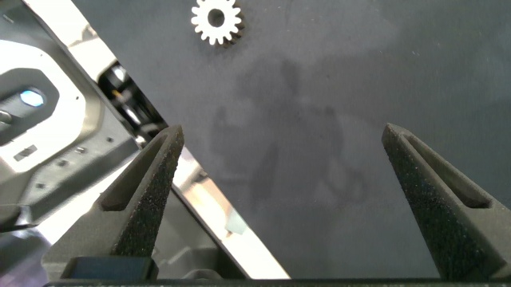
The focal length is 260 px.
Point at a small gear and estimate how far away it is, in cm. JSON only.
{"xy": [217, 19], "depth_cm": 22.5}
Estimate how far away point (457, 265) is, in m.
0.08
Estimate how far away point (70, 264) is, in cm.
6.1
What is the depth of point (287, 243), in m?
0.30
